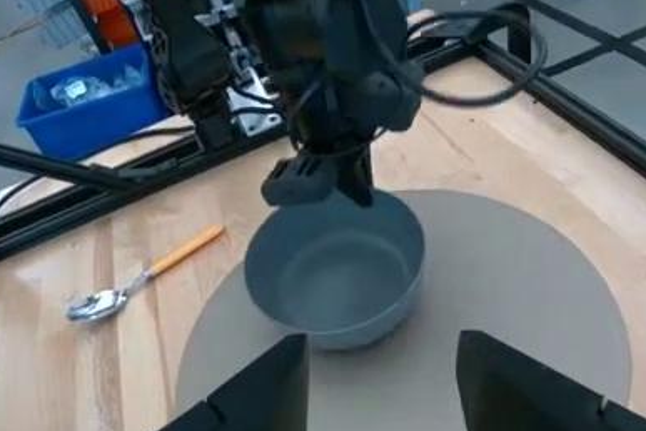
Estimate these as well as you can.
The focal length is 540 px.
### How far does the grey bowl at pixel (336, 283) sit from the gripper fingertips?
Right now, the grey bowl is 40.4 cm from the gripper tips.

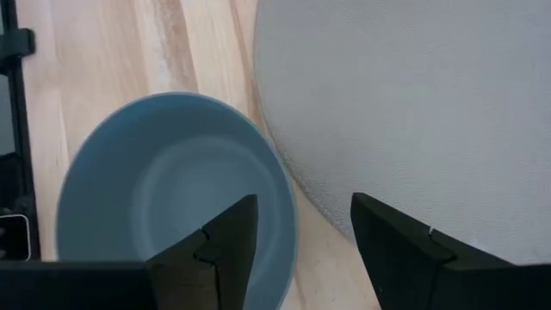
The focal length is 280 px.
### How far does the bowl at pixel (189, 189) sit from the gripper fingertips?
Right now, the bowl at pixel (189, 189) is 13.6 cm from the gripper tips.

